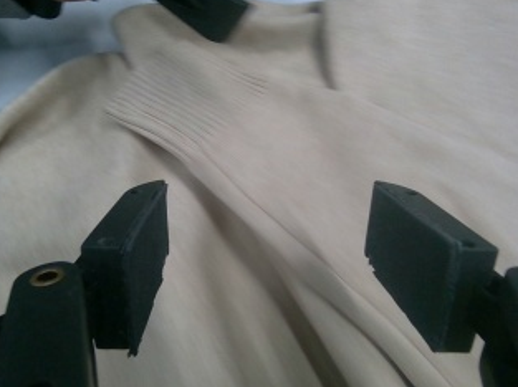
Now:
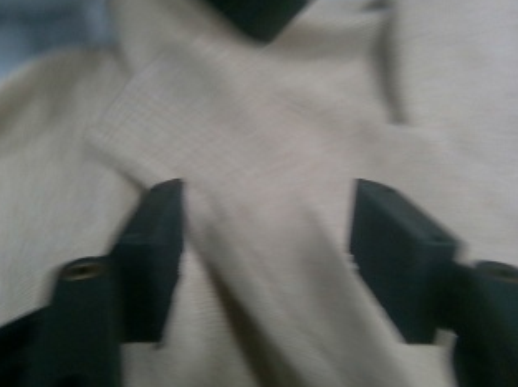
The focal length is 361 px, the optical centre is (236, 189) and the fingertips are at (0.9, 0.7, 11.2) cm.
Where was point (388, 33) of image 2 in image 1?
[321, 28]
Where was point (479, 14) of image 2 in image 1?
[387, 8]
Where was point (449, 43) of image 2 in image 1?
[366, 31]
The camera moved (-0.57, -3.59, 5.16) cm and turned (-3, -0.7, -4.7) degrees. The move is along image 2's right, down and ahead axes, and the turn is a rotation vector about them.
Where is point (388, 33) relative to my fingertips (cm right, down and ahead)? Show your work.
In image 1: (321, 28)
Lens distortion: small
With the camera's turn undone = (321, 28) rotated by (3, 0.7, 4.7) degrees = (342, 12)
Disparity in x = 342 - 388 = -46 px
Pixels from centre = 342 - 236 = 106 px
Depth = (focal length * move right - pixels from centre * move ahead) / disparity = (361 * (-0.57) - 106 * 5.16) / (-46) = (-205.77 - 546.96) / (-46) = -752.73 / (-46) = 16.4 cm
Right of the camera = (x - centre x) * depth / focal length = (388 - 236) * 16.4 / 361 = 6.9 cm
Down from the camera = (y - centre y) * depth / focal length = (33 - 189) * 16.4 / 361 = -7.1 cm
Offset = (right, down, depth) - fingertips = (6.9, -7.1, 16.4) - (0.9, 0.7, 11.2) = (6.0, -7.8, 5.2) cm
Between the fingers? no
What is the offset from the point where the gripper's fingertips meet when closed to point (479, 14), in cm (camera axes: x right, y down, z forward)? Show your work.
In image 1: (387, 8)
Lens distortion: small
With the camera's turn undone = (387, 8) rotated by (3, 0.7, 4.7) degrees = (412, -4)
Disparity in x = 412 - 479 = -67 px
Pixels from centre = 412 - 236 = 176 px
Depth = (focal length * move right - pixels from centre * move ahead) / disparity = (361 * (-0.57) - 176 * 5.16) / (-67) = (-205.77 - 908.16) / (-67) = -1113.93 / (-67) = 16.6 cm
Right of the camera: about 11.3 cm
Down from the camera: about -8.2 cm
Offset = (right, down, depth) - fingertips = (11.3, -8.2, 16.6) - (0.9, 0.7, 11.2) = (10.4, -8.9, 5.4) cm
Between the fingers? no
